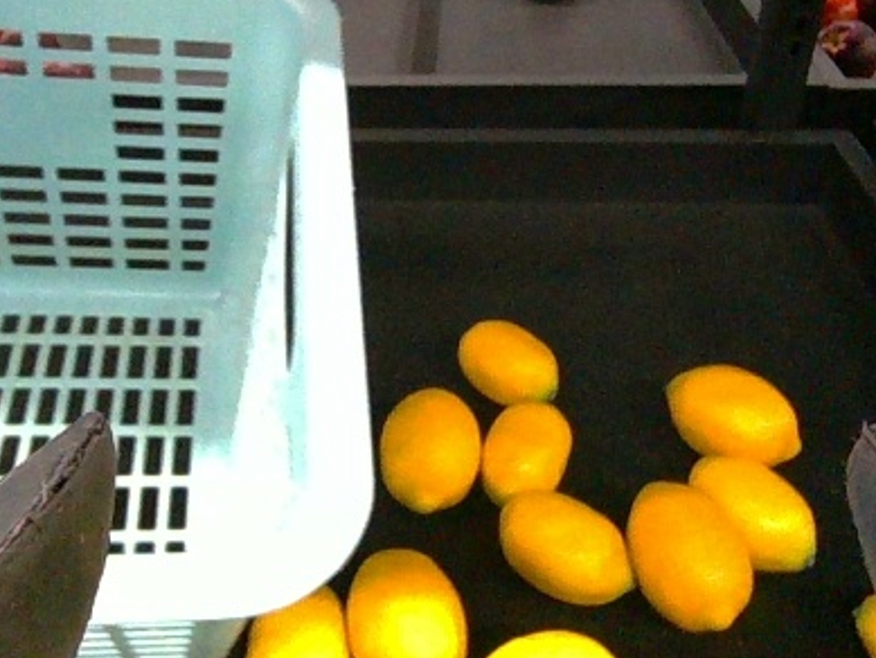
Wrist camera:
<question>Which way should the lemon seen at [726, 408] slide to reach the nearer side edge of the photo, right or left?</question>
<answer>right</answer>
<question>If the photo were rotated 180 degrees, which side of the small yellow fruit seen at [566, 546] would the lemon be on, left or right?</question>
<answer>left</answer>
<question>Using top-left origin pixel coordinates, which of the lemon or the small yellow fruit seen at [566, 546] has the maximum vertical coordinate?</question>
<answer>the small yellow fruit</answer>
